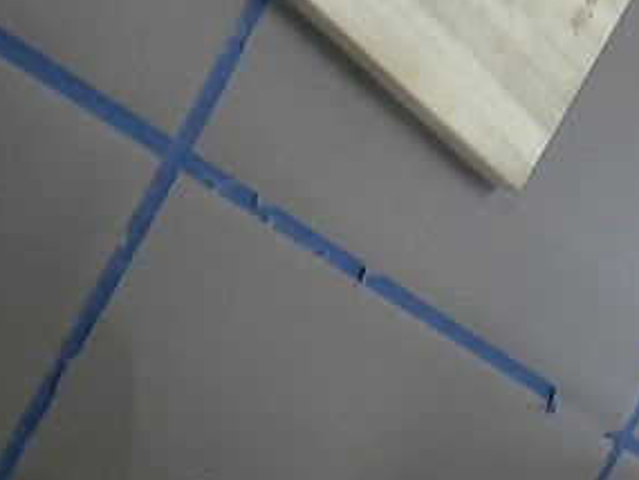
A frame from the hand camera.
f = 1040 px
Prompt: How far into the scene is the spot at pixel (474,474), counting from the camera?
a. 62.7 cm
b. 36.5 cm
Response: a

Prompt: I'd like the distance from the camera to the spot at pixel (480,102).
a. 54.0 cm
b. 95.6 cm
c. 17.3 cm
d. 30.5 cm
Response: a

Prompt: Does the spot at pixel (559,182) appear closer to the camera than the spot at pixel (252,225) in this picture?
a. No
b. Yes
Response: a

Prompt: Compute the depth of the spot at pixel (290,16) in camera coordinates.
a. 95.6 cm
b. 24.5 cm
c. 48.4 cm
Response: c

